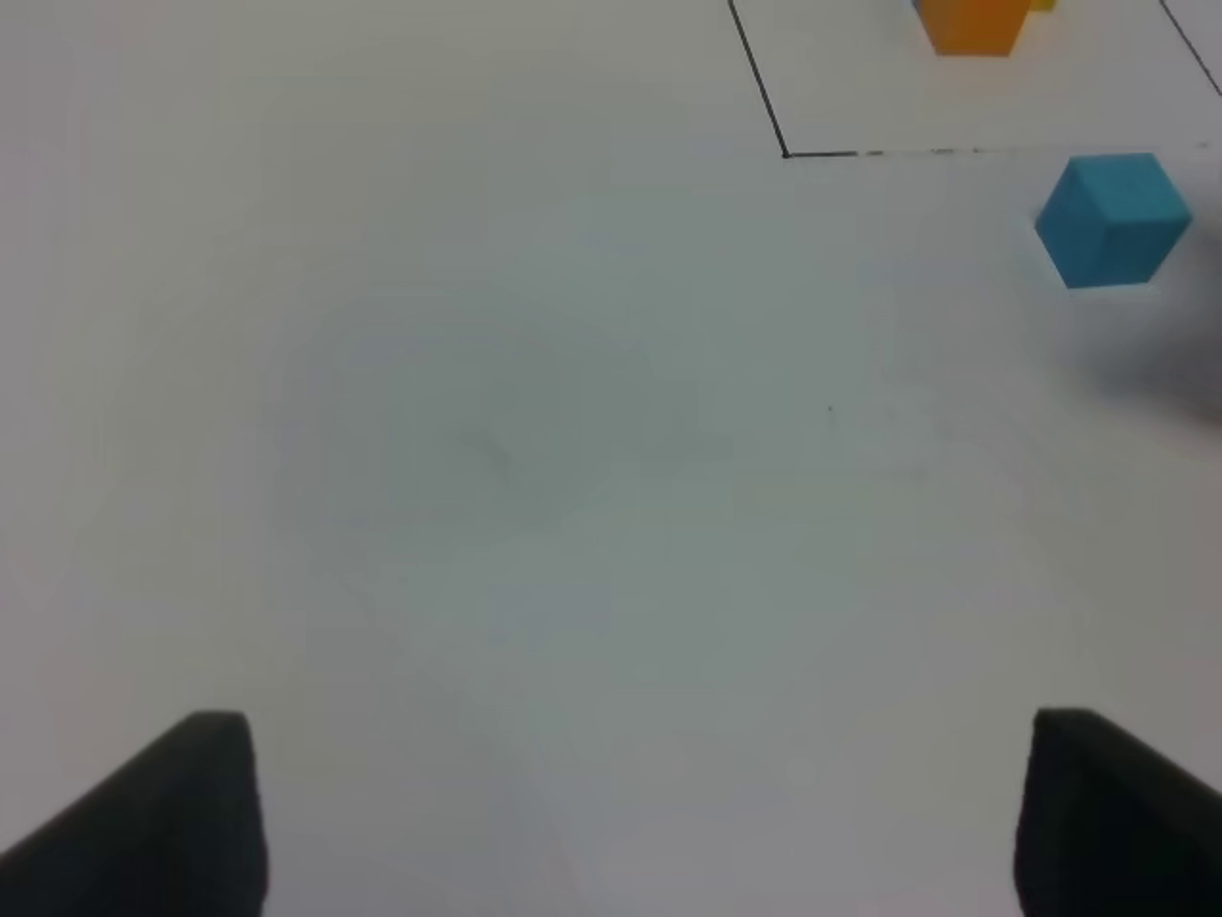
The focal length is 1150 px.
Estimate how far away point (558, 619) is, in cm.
38.1
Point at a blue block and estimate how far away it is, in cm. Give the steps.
Pixel: (1116, 222)
Edges: (1108, 155), (1117, 285)
Apparent span = √((1117 - 1108)² + (285 - 155)²) = 130 px
Physical span ≈ 5.4 cm
Depth = focal length · physical span / apparent span = 1150 · 5.4 / 130 = 47.8 cm
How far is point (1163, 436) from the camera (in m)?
0.455
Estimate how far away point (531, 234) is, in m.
0.480
